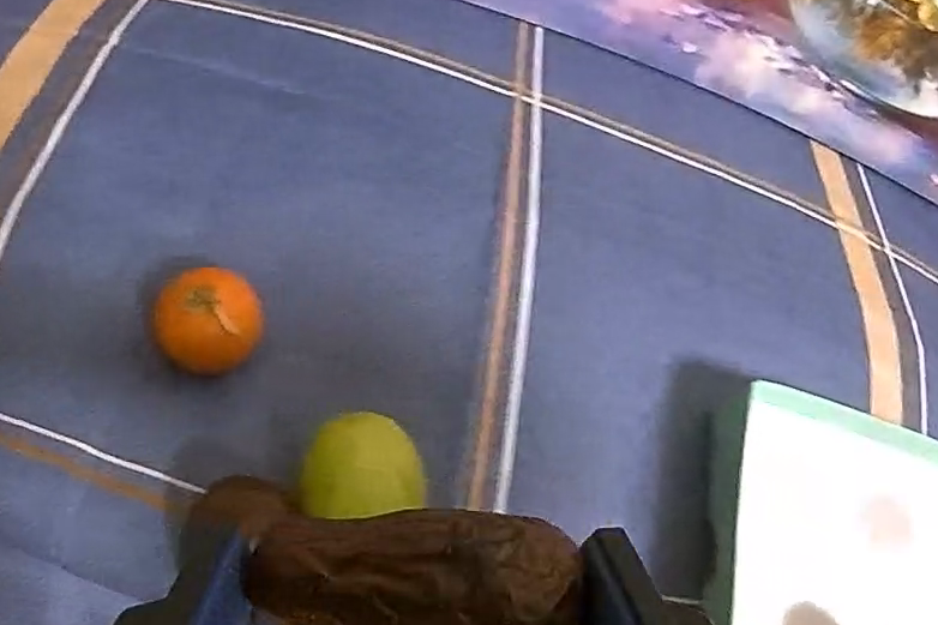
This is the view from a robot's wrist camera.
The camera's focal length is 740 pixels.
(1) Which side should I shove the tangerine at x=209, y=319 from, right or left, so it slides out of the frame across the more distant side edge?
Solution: left
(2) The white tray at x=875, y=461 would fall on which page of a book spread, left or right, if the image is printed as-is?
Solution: right
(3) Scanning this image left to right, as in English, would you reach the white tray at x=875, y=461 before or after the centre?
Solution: after
